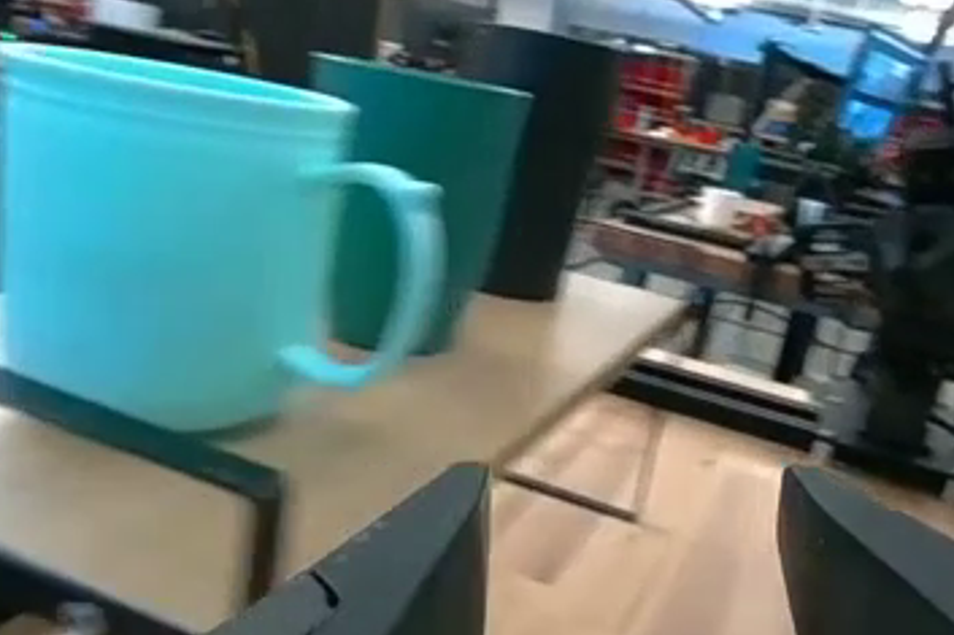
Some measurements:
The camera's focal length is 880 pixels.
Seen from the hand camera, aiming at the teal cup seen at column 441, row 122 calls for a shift up.
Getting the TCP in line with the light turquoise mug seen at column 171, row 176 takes 103 mm to the left and 25 mm up.
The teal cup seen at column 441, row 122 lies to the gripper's left.
